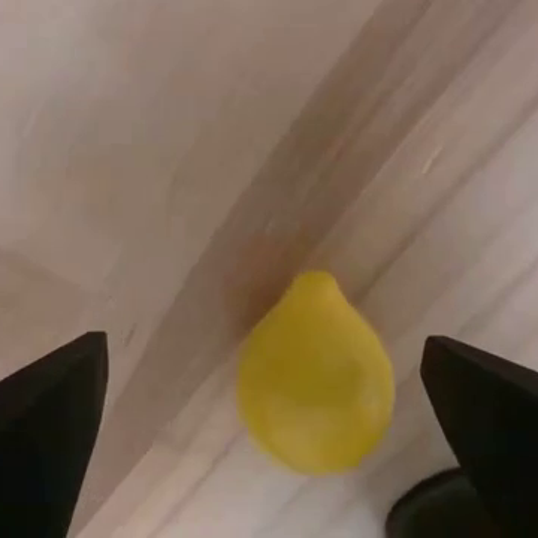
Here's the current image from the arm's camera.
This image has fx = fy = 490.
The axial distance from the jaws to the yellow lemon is 0.5 in.
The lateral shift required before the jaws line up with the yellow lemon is 0.6 in to the right.
